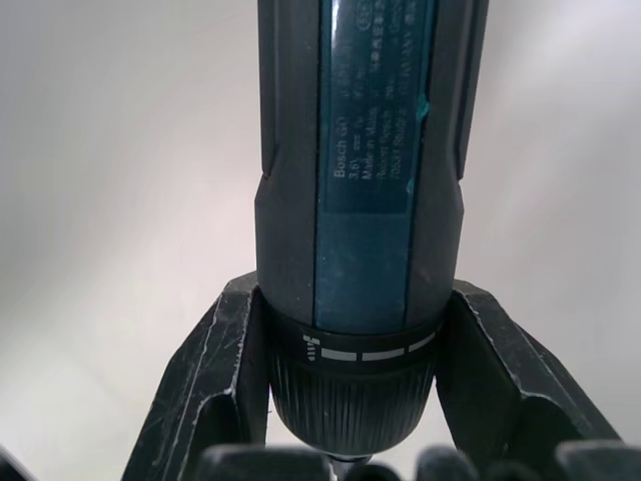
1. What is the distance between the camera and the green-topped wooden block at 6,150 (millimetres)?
can't see any green-topped wooden block
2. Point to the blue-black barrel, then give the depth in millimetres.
360,170, 59 mm
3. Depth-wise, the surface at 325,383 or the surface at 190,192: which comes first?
the surface at 325,383
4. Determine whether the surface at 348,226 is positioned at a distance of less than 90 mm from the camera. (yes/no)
yes
